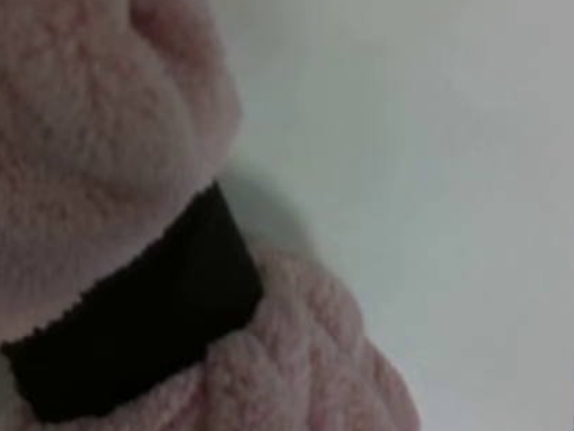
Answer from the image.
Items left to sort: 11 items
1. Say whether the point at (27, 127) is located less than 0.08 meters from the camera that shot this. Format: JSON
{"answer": false}
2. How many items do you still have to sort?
11 items
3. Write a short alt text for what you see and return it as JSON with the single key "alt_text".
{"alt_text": "Fluffy pink fabric with a dark band across it, against a plain pale background"}
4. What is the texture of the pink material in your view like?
It looks soft and fluffy, with a fuzzy pile and some folds.
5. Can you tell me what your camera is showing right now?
It shows a close-up of soft pink fabric on the left, crossed by a dark black shape, with a plain pale surface to the right.
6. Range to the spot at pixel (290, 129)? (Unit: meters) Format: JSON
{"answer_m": 0.196}
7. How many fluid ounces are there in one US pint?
16 US fluid ounces
